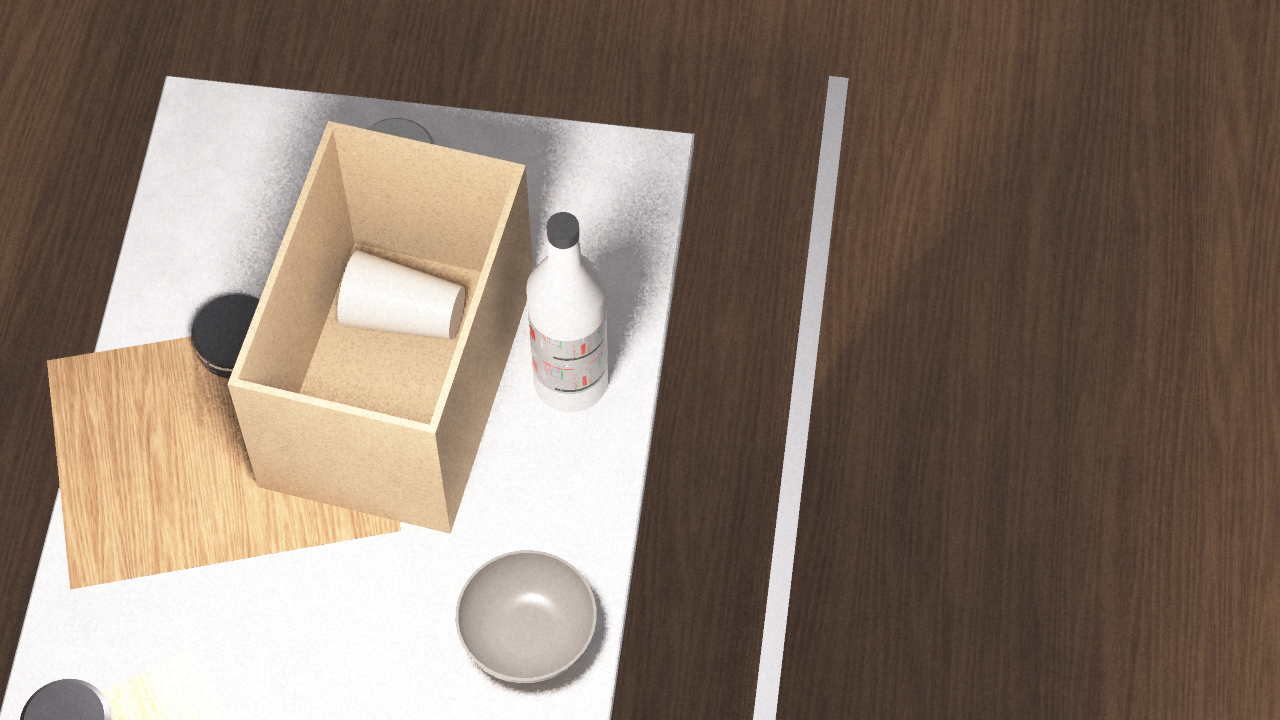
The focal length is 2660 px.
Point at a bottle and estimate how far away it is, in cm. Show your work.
Position in the image: (567, 322)
Endpoints: (528, 313), (605, 310)
Apparent span = √((605 − 528)² + (313 − 310)²) = 77 px
Actual span ≈ 7.3 cm
Distance = focal length × actual span / apparent span = 2660 × 7.3 / 77 = 252.2 cm
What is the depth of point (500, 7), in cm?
378.7
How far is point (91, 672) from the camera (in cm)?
255.2
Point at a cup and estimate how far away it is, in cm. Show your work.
Position in the image: (398, 299)
Endpoints: (393, 331), (409, 268)
Apparent span = √((409 − 393)² + (331 − 268)²) = 65 px
Actual span ≈ 6.5 cm
Distance = focal length × actual span / apparent span = 2660 × 6.5 / 65 = 266.0 cm
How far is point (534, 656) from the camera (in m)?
2.555
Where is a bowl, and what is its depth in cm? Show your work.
Position in the image: (526, 616)
Endpoints: (455, 616), (596, 616)
Apparent span = 596 − 455 = 141 px
Actual span ≈ 13.5 cm
Distance = focal length × actual span / apparent span = 2660 × 13.5 / 141 = 254.7 cm
